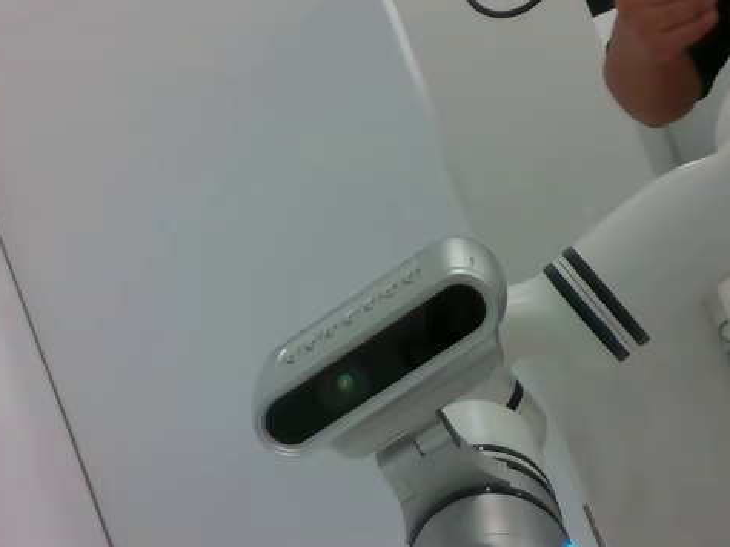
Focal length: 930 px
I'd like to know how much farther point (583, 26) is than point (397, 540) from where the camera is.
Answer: 1.111 metres.
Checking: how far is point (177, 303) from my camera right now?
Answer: 0.818 metres.
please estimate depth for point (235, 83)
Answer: 0.820 metres.
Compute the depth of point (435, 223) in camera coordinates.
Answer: 0.782 metres.
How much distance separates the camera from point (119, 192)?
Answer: 0.833 metres.
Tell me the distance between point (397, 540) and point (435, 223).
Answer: 0.266 metres.
